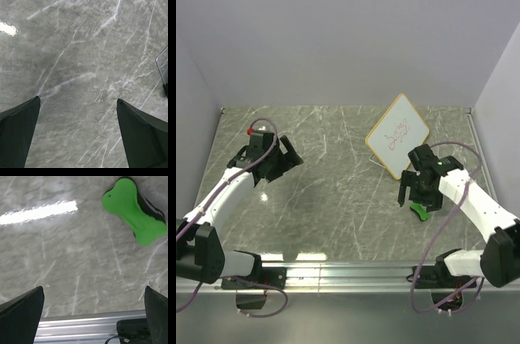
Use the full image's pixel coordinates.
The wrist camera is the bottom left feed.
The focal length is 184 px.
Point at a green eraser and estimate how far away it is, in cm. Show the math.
Position in the image: (134, 209)
Edges: (111, 187), (161, 236)
Span in pixels = sqrt((161 - 111)**2 + (236 - 187)**2) = 70 px
Real span ~ 7.3 cm
Depth = focal length * real span / span in pixels = 184 * 7.3 / 70 = 19.2 cm
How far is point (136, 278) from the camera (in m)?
0.26
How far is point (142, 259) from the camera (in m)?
0.24
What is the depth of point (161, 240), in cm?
22.3
